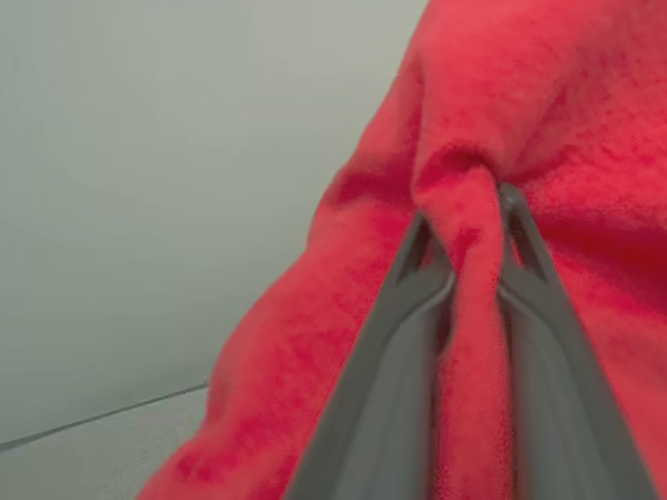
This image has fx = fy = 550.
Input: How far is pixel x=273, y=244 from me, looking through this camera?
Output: The depth is 688 mm.
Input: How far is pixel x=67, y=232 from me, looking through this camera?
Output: The depth is 635 mm.
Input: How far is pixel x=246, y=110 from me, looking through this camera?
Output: The depth is 581 mm.
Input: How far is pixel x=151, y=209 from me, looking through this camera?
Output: The depth is 634 mm.
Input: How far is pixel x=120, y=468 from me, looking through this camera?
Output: The depth is 416 mm.
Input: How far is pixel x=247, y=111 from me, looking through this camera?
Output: The depth is 581 mm.
